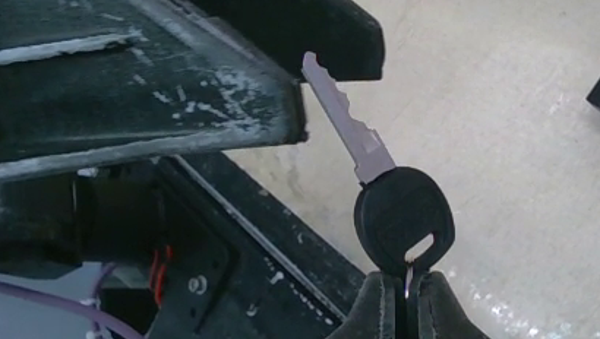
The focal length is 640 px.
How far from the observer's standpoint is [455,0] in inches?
14.17

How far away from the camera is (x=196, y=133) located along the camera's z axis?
0.131m

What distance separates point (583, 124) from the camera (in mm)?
297

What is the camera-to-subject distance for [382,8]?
39.9 cm

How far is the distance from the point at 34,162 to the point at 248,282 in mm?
322

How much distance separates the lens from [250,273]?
45.2 centimetres

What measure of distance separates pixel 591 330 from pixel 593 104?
107 mm

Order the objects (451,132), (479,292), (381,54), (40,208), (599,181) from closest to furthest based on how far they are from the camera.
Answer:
(381,54) < (599,181) < (479,292) < (451,132) < (40,208)

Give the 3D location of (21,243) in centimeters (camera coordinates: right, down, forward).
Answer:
(-16.4, 4.4, 41.7)

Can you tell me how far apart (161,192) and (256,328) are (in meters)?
0.143

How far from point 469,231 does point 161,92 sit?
24.2 cm

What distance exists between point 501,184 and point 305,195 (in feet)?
0.476

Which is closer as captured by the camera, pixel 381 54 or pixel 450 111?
pixel 381 54

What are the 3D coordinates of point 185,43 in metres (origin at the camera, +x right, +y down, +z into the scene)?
(-0.021, -0.024, 0.124)

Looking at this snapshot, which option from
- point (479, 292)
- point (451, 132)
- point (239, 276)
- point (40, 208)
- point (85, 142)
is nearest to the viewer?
point (85, 142)

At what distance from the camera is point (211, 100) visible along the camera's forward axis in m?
0.127

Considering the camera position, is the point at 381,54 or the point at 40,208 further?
the point at 40,208

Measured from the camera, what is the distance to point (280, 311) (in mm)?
427

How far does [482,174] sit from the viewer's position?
0.335 meters

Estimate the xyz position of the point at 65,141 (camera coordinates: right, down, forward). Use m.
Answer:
(-0.047, -0.006, 0.141)

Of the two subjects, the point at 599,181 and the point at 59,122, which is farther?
the point at 599,181

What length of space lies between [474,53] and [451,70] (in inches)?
0.68

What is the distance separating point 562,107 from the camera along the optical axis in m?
0.305
